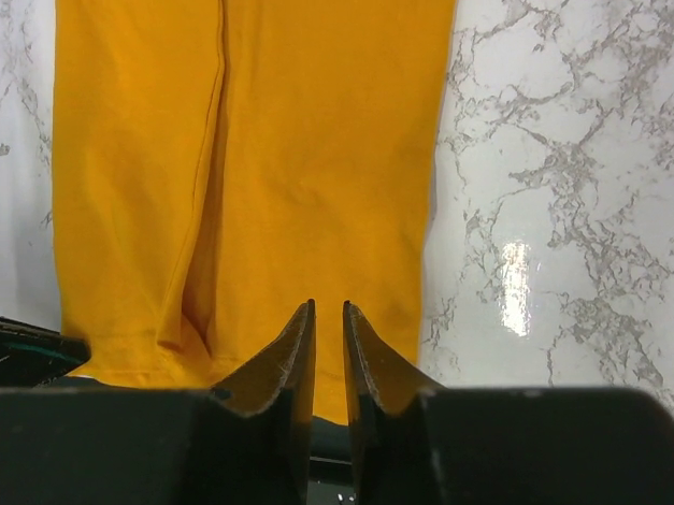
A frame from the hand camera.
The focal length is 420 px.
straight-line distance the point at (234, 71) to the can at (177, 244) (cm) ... not in the image
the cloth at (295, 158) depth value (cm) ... 20.4
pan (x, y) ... can't see any pan
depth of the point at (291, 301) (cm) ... 20.5
